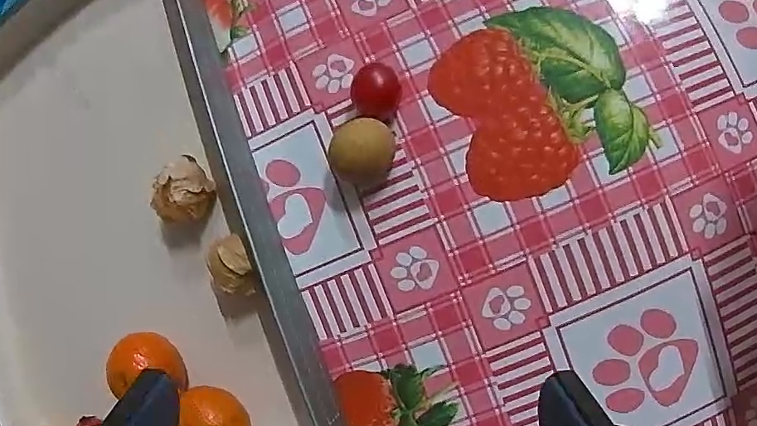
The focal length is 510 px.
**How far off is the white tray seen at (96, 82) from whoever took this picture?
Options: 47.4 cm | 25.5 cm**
25.5 cm

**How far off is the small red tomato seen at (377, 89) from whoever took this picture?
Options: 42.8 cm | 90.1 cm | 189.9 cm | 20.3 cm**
20.3 cm

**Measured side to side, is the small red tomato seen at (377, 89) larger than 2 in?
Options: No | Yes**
No

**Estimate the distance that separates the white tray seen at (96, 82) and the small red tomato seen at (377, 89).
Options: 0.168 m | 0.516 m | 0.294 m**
0.168 m

